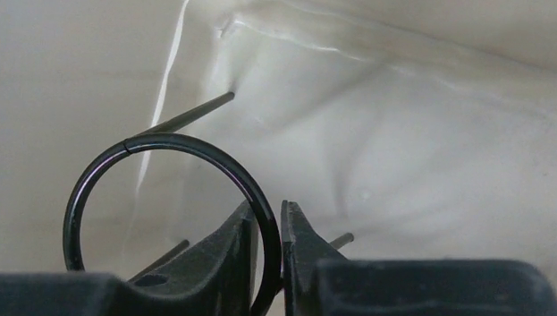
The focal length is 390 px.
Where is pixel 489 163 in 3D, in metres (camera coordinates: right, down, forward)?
(0.124, 0.003, 0.224)

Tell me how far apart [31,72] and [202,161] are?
13.3 centimetres

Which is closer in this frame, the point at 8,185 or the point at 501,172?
the point at 8,185

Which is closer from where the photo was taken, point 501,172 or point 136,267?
point 501,172

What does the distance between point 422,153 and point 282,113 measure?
89 millimetres

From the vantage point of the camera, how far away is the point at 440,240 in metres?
0.23

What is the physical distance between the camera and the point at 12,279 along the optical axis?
35 mm

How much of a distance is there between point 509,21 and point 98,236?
0.26 metres

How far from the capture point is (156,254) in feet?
0.89

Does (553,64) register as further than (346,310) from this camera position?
Yes

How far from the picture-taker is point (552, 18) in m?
0.21

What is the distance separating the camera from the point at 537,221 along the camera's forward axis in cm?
22.2

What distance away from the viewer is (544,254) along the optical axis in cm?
22.3

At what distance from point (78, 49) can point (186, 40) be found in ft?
0.26

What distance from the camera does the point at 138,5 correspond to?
184 mm

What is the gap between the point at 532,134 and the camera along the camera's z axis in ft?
0.71

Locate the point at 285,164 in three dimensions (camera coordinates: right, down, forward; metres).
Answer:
(0.005, 0.004, 0.252)
